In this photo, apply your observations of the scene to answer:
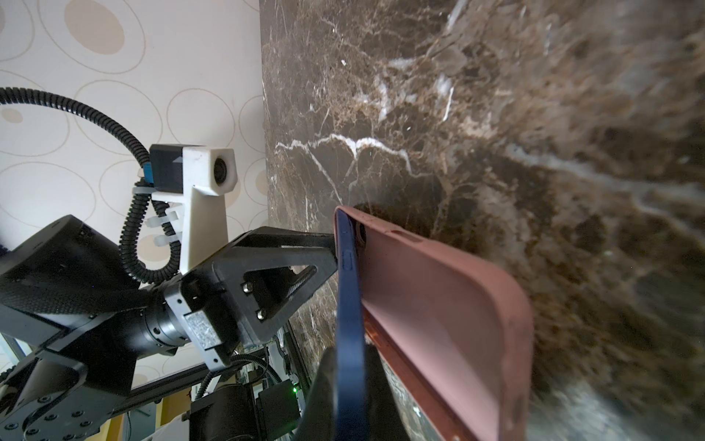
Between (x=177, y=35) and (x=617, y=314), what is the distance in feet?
1.80

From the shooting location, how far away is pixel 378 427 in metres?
0.06

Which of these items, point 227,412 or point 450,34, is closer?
point 450,34

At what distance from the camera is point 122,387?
192 mm

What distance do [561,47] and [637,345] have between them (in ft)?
0.26

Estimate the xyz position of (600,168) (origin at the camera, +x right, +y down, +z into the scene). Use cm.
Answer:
(6.8, -1.3, 6.7)

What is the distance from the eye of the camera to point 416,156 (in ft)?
0.41

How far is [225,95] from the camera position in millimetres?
443

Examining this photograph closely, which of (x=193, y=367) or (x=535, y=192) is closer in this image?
(x=535, y=192)

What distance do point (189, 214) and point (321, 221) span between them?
11.6cm

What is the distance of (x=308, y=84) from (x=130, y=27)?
331mm

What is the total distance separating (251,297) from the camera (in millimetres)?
171

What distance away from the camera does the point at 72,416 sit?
177 millimetres

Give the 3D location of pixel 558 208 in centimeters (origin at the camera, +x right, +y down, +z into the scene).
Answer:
(6.4, -0.3, 7.7)

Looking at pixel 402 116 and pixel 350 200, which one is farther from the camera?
pixel 350 200

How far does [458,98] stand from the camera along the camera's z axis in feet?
0.33

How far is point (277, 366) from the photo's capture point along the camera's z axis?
18.57 inches

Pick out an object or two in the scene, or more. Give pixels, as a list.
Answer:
- pink case (438,304)
